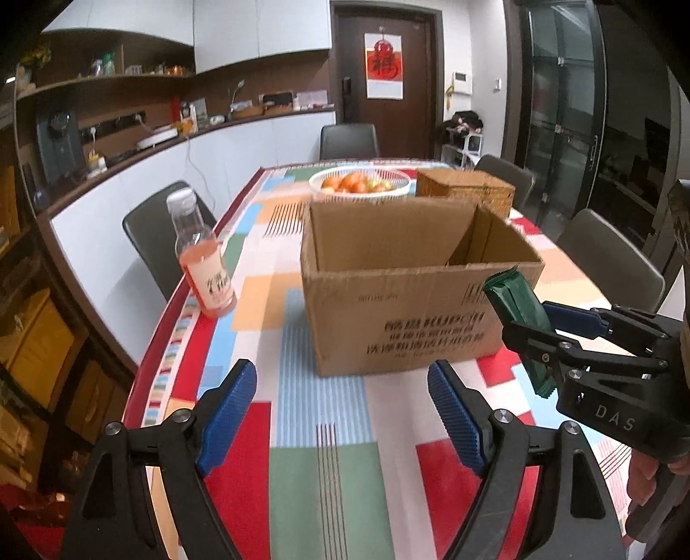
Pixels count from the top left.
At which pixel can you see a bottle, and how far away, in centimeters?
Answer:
(203, 258), 32.0 centimetres
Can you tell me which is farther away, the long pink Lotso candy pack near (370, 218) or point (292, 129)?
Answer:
No long pink Lotso candy pack in view.
